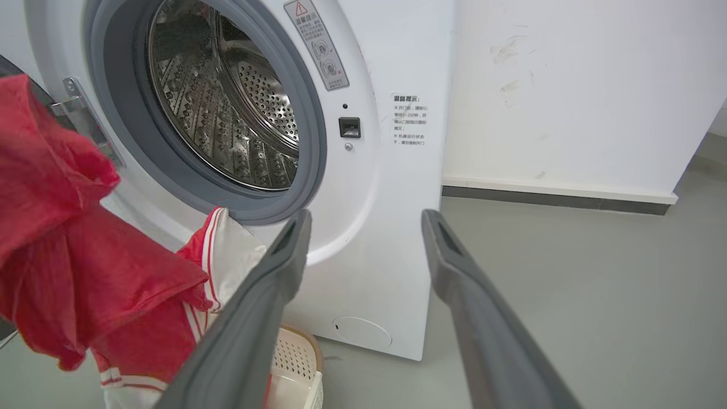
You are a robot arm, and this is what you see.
Pixel x=236, y=101 and pixel x=393, y=138: which is further from the camera?

Pixel x=236, y=101

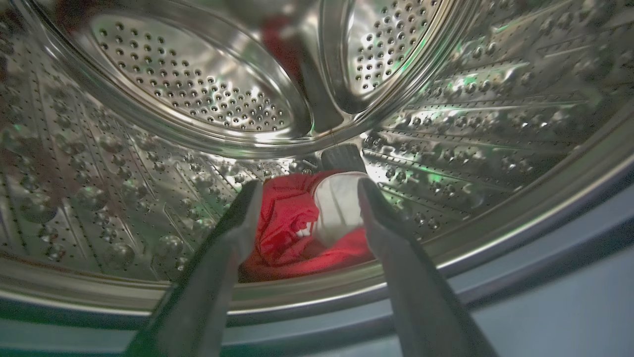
Pixel x=536, y=318 and pixel x=327, y=295: which is further from the camera?

Pixel x=327, y=295

